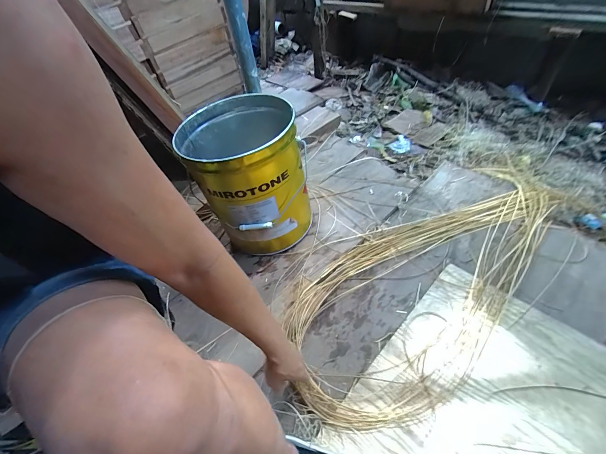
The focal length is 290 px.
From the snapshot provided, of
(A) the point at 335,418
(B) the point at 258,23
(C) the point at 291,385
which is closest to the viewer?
(A) the point at 335,418

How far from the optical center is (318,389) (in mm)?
587

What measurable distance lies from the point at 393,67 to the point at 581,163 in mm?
1153

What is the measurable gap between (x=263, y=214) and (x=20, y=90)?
1.899ft

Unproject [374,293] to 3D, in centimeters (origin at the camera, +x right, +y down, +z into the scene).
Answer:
(18.2, 17.0, 74.3)

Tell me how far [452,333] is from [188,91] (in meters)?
1.391

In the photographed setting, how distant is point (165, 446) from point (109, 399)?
4.3 cm

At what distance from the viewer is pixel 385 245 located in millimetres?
823

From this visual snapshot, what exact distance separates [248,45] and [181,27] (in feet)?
1.944

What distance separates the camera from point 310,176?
1.052 m

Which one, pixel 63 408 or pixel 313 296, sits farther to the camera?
pixel 313 296

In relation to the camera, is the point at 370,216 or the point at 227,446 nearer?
the point at 227,446

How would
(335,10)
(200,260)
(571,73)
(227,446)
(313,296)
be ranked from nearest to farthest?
(227,446)
(200,260)
(313,296)
(571,73)
(335,10)

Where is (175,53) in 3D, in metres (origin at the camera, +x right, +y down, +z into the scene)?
(-0.544, -0.739, 1.247)

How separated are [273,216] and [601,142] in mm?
1520

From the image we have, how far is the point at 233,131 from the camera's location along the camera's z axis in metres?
0.824

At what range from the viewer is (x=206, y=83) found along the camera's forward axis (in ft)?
4.498

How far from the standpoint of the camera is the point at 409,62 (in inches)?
73.78

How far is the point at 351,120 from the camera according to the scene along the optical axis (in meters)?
1.654

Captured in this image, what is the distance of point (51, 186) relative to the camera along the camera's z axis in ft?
0.590

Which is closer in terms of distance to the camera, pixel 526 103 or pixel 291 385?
pixel 291 385

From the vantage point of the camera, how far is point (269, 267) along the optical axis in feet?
2.701

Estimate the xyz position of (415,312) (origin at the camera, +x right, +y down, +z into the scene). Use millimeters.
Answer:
(268, 204, 695)
